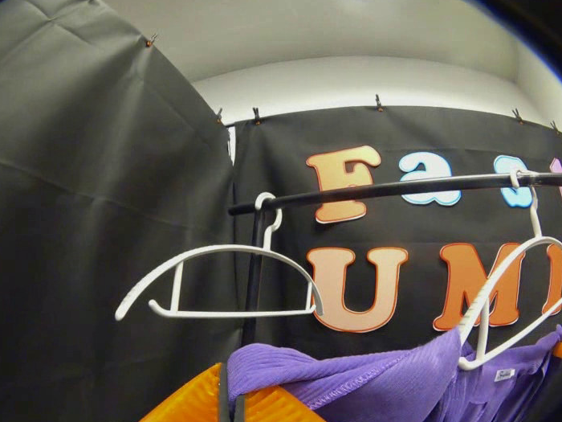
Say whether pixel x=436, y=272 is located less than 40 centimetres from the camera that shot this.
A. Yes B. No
B.

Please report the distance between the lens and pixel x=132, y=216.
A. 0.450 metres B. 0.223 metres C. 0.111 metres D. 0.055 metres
A.

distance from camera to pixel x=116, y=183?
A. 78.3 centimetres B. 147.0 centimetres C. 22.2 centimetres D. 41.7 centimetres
D.

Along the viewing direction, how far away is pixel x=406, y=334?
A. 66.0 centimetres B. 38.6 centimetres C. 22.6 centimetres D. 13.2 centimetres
A.

